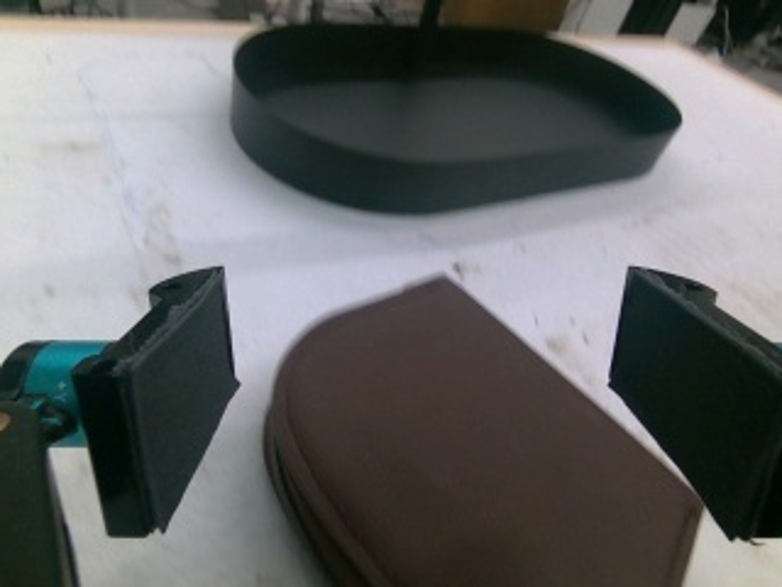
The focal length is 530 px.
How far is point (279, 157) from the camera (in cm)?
23.9
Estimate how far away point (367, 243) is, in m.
0.229
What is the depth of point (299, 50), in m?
0.316
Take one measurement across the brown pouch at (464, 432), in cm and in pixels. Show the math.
Real span ≈ 9.5 cm
Opposite edges: (267, 432), (624, 432)
Apparent span = 624 − 267 = 357 px
